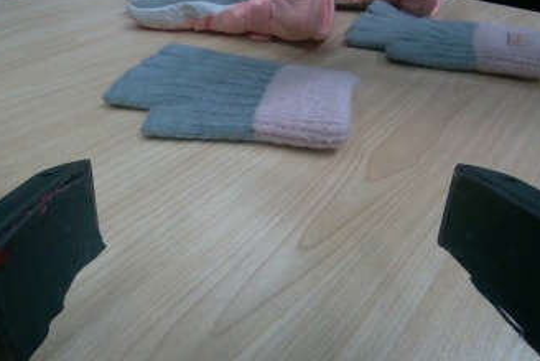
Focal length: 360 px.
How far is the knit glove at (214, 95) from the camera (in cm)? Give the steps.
Physical span ≈ 15.4 cm
Endpoints: (112, 85), (349, 109)
Apparent span = sqrt((349 - 112)^2 + (109 - 85)^2) = 238 px
Depth = focal length * physical span / apparent span = 360 * 15.4 / 238 = 23.3 cm
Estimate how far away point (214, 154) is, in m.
0.200
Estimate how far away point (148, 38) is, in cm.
32.6
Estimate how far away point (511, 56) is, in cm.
26.2
